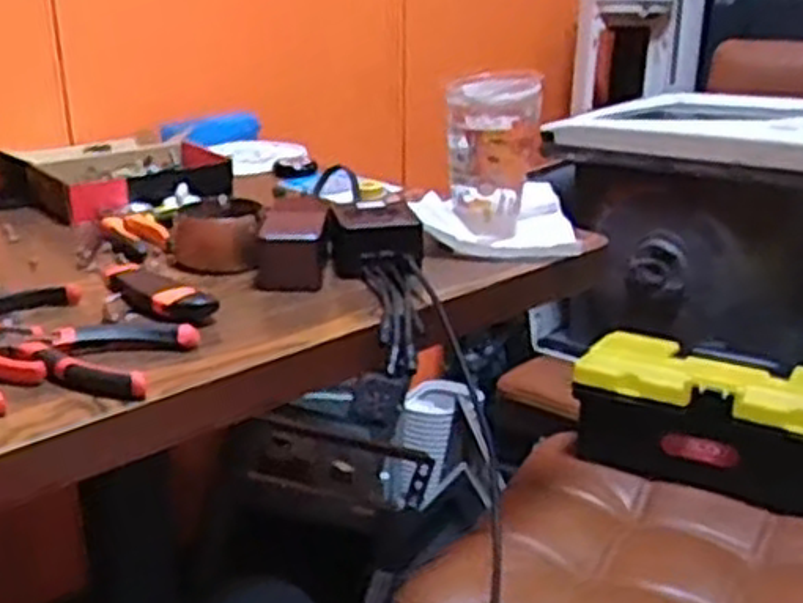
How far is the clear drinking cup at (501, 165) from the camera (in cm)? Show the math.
Opposite edges: (495, 72), (494, 238)
Physical size ~ 15.6 cm
Size in the image = sqrt((495 - 494)**2 + (238 - 72)**2) = 166 px
Focal length ~ 1000 px
Depth = focal length * physical size / size in the image = 1000 * 15.6 / 166 = 94.0 cm
